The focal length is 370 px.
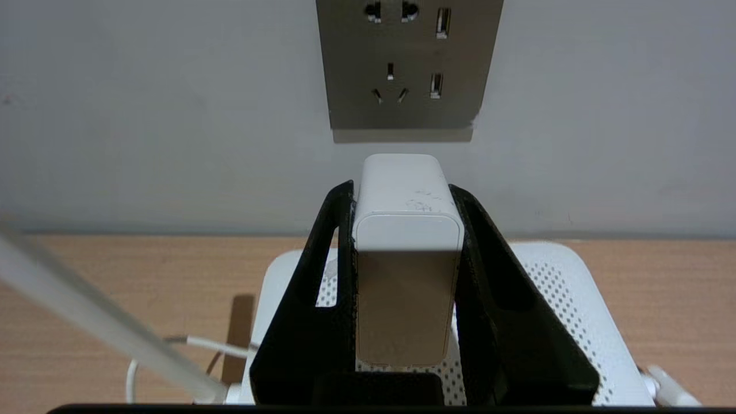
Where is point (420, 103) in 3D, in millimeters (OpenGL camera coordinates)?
(26, 56, -191)

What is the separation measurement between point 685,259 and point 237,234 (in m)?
0.322

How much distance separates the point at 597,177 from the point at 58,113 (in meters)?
0.314

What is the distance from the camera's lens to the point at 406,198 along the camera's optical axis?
90mm

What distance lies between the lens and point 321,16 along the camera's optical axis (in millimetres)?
156

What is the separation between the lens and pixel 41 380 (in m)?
0.219

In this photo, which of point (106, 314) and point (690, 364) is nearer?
point (106, 314)

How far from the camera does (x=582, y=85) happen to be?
191 mm

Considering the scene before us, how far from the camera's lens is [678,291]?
9.64 inches

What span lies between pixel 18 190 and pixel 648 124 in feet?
1.266

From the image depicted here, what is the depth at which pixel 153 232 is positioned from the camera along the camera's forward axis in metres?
0.272

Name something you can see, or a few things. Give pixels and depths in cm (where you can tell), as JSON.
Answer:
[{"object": "brushed-grey wall socket", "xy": [403, 68], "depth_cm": 17.7}, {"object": "perforated white router", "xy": [552, 299]}, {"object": "smooth white adapter", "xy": [407, 223], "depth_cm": 8.5}]

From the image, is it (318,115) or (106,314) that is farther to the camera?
(318,115)

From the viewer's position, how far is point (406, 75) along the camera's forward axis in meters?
0.179

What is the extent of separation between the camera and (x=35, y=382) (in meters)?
0.219

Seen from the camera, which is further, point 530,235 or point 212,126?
point 530,235

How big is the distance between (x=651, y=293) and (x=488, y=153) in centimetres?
14.9

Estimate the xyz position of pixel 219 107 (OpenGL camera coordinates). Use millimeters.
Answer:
(-80, 56, -199)
